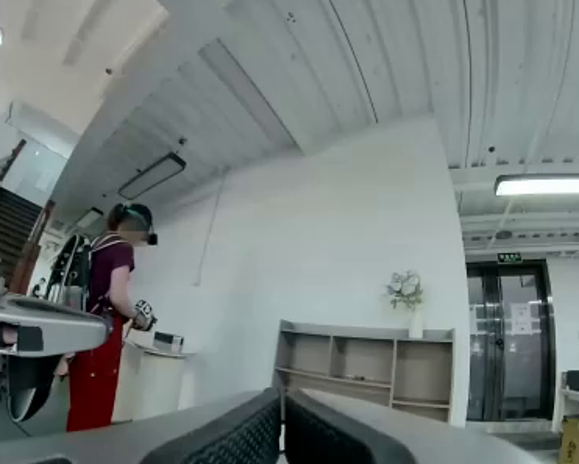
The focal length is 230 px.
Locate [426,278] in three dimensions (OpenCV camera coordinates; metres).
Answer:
(0.763, 0.239, 1.185)

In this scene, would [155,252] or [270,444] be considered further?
[155,252]

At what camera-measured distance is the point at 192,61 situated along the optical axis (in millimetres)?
1574

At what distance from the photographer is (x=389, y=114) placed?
1.77 meters

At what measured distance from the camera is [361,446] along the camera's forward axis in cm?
5.3

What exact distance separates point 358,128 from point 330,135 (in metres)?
0.25

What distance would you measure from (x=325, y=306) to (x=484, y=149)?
6.586 ft

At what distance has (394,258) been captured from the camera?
1.34m

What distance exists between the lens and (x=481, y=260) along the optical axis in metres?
2.69

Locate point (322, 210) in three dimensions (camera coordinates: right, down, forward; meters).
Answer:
(0.245, -0.166, 1.770)

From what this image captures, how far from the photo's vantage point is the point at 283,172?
2.18 metres

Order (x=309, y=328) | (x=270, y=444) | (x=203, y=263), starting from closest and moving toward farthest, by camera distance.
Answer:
(x=270, y=444)
(x=309, y=328)
(x=203, y=263)

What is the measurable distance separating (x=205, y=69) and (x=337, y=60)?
98.2 centimetres

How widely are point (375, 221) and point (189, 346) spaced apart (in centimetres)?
190.6

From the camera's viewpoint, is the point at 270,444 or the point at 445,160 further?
the point at 445,160

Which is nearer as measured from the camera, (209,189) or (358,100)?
(358,100)

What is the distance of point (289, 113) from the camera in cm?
185.5

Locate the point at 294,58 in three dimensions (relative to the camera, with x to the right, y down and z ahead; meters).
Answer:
(0.041, -1.223, 1.511)

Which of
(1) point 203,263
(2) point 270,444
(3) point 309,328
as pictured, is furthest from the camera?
(1) point 203,263

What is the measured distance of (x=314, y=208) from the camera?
1.81 m

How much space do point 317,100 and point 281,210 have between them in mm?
927

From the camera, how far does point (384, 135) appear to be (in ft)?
5.73

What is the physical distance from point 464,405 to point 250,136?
2.52 metres
